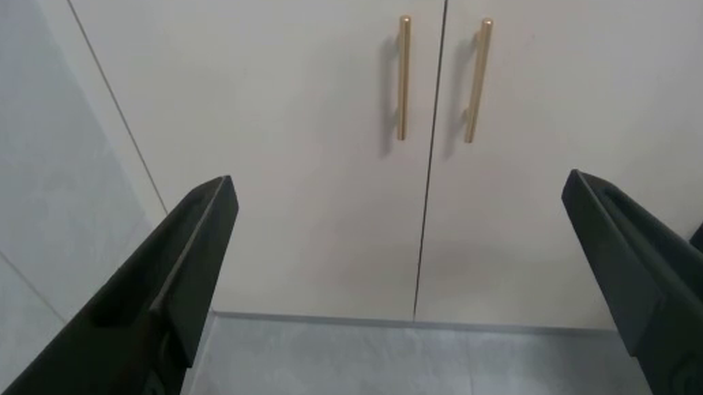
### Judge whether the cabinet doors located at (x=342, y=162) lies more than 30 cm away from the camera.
Yes

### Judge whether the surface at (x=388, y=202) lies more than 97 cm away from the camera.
No

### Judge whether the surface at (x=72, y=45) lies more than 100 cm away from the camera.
No

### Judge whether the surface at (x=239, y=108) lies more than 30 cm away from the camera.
Yes

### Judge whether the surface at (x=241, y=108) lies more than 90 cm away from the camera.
No

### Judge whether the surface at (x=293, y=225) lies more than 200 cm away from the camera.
No

